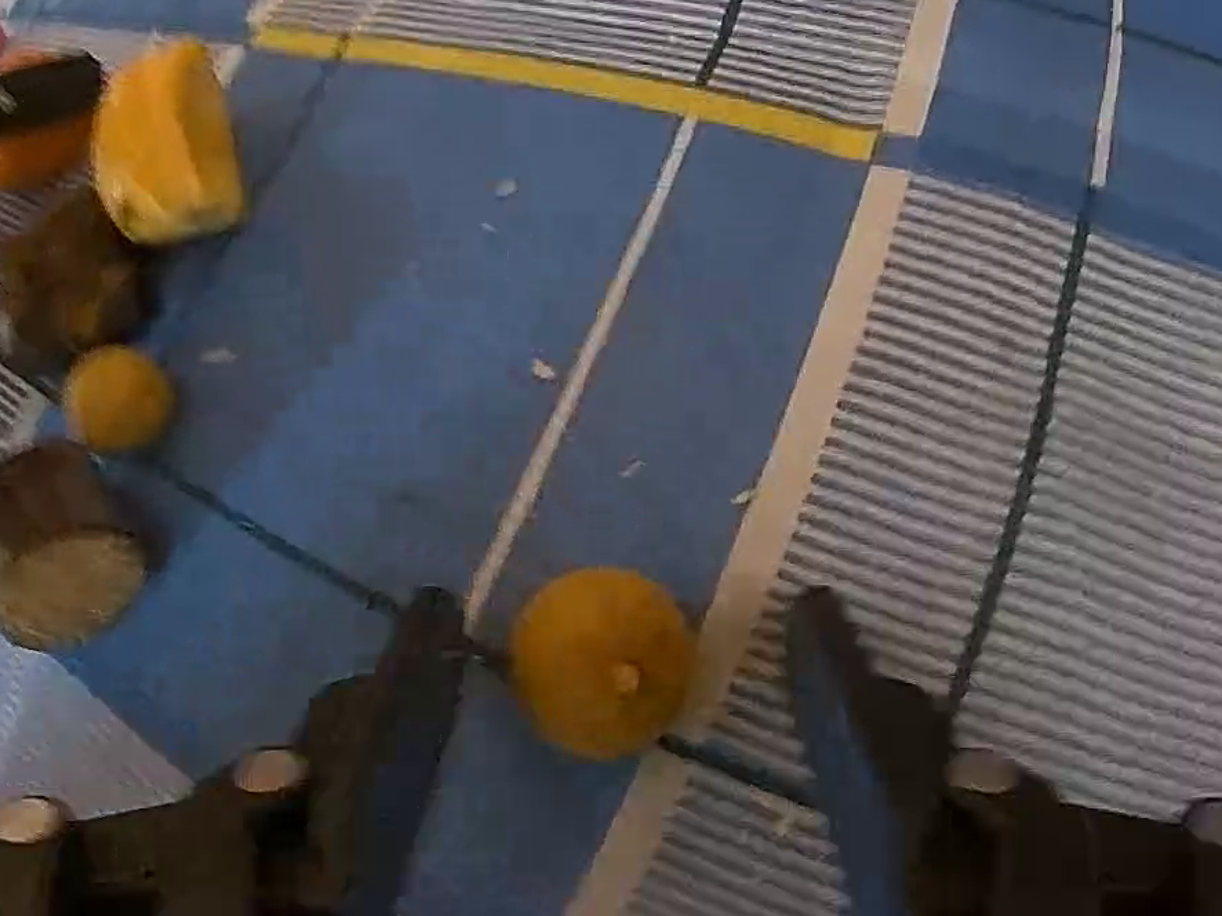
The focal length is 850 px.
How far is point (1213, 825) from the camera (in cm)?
6.1
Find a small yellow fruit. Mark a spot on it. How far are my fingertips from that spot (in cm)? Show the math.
Where the fingertips would meet: pixel (631, 612), depth ~ 12.9 cm
Small yellow fruit: pixel (603, 661), depth ~ 10.8 cm
Forward = object depth - fingertip depth = 10.8 - 12.9 = -2.1 cm
Right of the fingertips ~ -0.4 cm
Down from the fingertips ~ 0.1 cm
Straight-line distance = sqrt(forward**2 + right**2 + down**2) = sqrt((-2.1)**2 + (-0.4)**2 + 0.1**2) = 2.1 cm
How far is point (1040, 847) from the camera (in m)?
0.063
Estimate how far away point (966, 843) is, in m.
0.068
